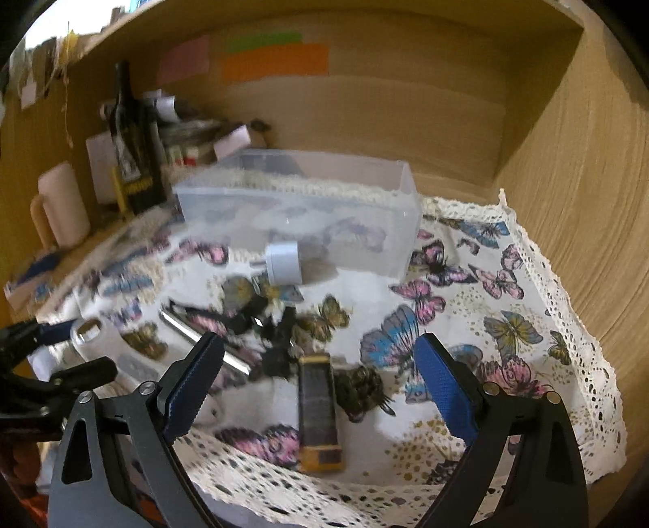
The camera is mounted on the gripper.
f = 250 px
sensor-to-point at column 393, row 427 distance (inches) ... 5.0
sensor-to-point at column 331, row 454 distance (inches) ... 4.3
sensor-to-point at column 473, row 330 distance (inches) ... 6.9
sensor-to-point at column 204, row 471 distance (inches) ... 3.8
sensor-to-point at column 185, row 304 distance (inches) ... 8.0
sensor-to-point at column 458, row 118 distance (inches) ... 12.3
